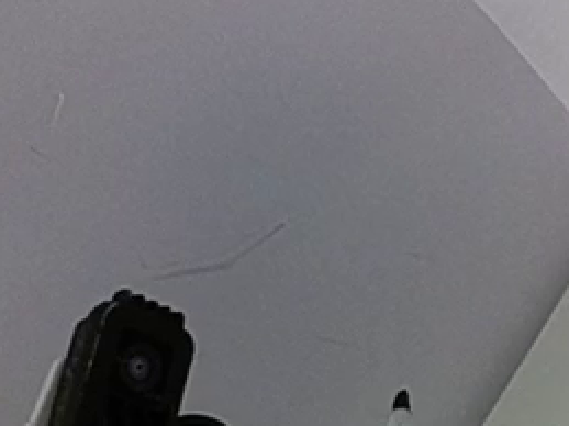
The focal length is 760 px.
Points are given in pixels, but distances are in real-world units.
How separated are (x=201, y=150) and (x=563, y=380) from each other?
1.182 ft

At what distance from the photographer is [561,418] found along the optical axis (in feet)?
1.844

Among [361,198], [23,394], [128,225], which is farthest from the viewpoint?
[361,198]

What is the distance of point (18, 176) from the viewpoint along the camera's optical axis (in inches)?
22.39

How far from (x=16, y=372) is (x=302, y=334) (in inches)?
9.25

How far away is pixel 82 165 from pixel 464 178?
35.1 centimetres

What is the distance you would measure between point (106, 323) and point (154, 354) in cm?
1.9

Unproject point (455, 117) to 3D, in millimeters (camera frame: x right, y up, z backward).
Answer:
(163, 94, -715)

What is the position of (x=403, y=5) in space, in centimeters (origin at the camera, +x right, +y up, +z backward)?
(11.0, 20.4, -71.6)

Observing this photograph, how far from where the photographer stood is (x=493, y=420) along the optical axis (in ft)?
2.085

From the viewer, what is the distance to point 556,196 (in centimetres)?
74.5

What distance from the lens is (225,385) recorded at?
0.595 meters

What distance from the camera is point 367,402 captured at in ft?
2.083

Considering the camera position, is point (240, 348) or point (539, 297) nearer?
point (240, 348)

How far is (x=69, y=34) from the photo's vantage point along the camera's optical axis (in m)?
0.599

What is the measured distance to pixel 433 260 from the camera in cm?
68.1

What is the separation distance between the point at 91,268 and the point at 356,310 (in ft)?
0.749

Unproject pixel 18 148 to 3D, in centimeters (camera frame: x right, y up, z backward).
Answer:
(-20.9, 5.4, -57.2)

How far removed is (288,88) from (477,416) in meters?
0.346

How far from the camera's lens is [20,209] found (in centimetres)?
56.5

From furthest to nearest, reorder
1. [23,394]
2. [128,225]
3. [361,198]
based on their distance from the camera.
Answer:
[361,198], [128,225], [23,394]

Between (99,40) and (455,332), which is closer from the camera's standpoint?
(99,40)

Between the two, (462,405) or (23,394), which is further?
(462,405)
